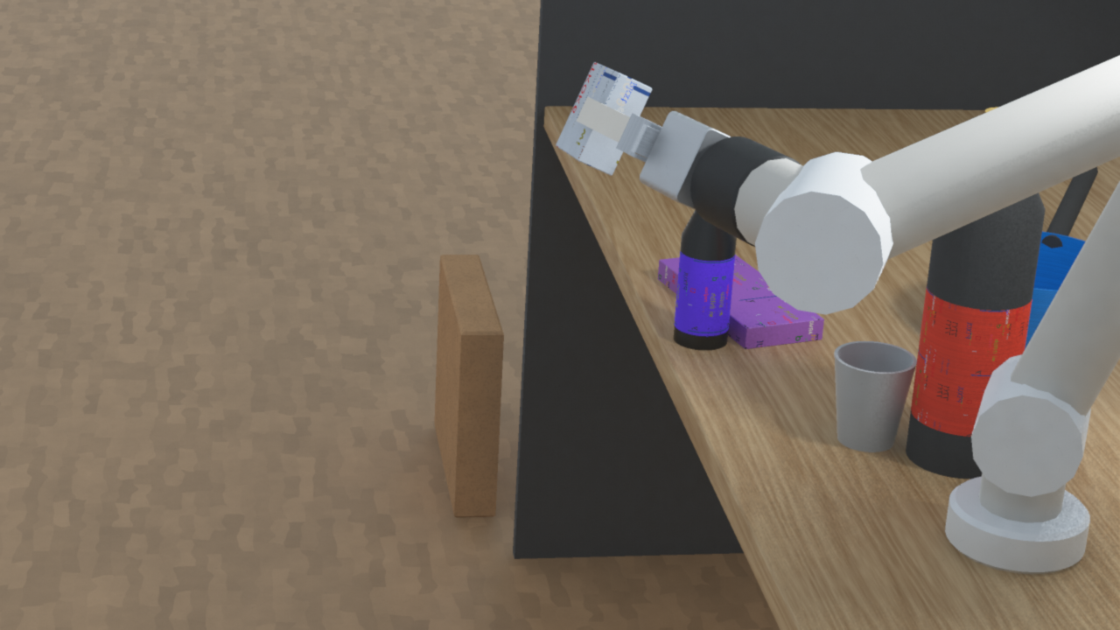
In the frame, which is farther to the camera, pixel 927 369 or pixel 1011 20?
pixel 1011 20

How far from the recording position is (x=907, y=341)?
2.059 meters

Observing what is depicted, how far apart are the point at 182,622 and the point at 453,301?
0.636m

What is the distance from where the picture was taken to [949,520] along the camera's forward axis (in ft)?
5.461

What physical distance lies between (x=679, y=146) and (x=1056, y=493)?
419 millimetres

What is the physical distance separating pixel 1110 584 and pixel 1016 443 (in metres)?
0.138

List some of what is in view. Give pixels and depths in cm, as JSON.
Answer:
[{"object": "box", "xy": [609, 95], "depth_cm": 161.9}, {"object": "cup", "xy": [871, 393], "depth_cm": 179.0}]

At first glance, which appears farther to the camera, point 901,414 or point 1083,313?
point 901,414

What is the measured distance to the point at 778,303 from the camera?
2.074 metres

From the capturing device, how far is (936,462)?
1783 millimetres

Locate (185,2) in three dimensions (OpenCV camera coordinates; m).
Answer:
(-1.054, -0.879, 5.882)

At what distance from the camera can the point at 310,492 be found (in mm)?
3157

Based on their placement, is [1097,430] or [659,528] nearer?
[1097,430]

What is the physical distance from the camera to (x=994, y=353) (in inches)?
68.40

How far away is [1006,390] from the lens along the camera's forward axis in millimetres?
1605

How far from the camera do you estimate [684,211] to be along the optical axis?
7.828 ft

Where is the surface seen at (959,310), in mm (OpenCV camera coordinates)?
(330, -4, 1729)

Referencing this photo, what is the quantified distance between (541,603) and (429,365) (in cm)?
82.3
